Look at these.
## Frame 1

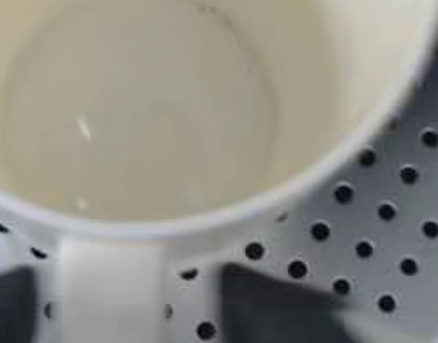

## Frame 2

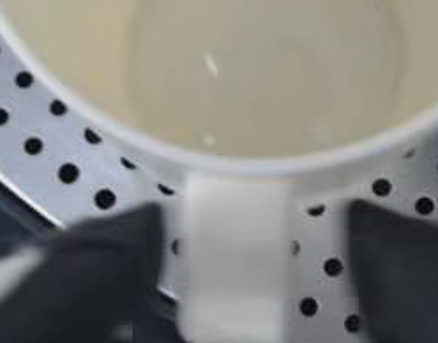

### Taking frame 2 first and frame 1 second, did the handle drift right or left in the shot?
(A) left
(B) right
(A)

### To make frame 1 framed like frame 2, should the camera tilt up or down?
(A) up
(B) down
(B)

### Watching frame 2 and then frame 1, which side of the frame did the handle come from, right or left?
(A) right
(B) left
(A)

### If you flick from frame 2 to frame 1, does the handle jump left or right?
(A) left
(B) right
(A)

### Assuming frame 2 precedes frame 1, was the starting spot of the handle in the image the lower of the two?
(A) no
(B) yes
(A)

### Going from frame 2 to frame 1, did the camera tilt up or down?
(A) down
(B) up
(B)

